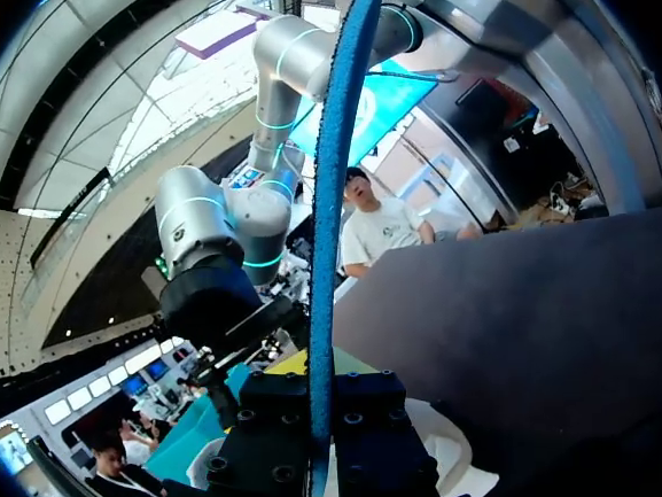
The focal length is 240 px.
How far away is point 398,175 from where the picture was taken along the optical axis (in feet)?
12.568

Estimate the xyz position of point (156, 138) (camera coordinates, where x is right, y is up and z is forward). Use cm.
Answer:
(-457.3, 297.8, 471.4)

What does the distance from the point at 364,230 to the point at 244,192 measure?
3.662 ft

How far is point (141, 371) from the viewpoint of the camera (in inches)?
181.18

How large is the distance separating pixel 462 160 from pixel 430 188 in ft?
3.978

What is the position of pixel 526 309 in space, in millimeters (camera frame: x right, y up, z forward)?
(222, -66, 203)

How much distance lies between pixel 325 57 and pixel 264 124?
0.841 feet

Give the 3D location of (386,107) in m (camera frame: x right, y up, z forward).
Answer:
(0.368, 0.930, 1.378)

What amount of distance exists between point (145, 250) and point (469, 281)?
24.274 feet

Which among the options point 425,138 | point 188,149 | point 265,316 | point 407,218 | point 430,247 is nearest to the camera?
point 265,316

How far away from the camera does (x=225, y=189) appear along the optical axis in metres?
0.341

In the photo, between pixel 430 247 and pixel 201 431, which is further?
pixel 430 247

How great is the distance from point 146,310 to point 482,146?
822.0cm

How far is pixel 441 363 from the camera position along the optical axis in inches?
10.21

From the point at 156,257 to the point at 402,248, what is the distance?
704.0cm

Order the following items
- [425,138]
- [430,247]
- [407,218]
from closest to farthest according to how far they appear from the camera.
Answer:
[430,247], [407,218], [425,138]

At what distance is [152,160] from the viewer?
15.896ft

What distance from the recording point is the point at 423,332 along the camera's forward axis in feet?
1.147

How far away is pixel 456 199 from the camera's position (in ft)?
5.850

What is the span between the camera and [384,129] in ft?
4.701

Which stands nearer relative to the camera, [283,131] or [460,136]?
[283,131]

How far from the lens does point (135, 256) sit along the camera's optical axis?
17.112 feet
